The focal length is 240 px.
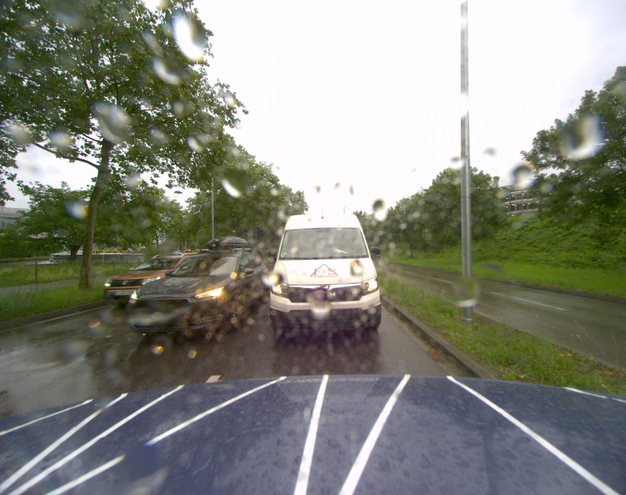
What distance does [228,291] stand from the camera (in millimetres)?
4955

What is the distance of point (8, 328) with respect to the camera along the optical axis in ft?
19.7

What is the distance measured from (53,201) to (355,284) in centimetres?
3331

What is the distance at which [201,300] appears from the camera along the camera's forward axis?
435 centimetres

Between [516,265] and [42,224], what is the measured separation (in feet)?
131

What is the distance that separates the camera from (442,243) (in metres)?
43.0

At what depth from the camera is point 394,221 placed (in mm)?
39222

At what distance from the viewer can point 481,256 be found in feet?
84.4

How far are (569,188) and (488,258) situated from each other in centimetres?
1630

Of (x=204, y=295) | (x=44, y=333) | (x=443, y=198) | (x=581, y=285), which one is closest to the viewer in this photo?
(x=204, y=295)

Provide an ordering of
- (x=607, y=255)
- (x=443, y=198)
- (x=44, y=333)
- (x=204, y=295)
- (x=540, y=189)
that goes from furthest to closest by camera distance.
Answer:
(x=443, y=198) > (x=607, y=255) > (x=540, y=189) > (x=44, y=333) > (x=204, y=295)

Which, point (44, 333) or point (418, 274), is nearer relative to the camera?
point (44, 333)

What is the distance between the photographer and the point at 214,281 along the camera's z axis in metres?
5.33

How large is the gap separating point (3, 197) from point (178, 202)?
42.0 meters

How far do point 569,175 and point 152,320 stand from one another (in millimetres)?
14973

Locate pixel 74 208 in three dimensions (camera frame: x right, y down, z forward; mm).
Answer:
(-22273, -3563, 24068)

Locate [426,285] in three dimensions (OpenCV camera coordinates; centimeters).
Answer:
(578, 192, 1187)

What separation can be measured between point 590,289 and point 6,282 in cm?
2924

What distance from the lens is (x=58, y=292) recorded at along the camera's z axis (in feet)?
33.0

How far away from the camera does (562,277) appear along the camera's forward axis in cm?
1168

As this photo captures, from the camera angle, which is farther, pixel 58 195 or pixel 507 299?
pixel 58 195

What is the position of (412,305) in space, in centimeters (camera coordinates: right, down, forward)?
(243, 143, 572)
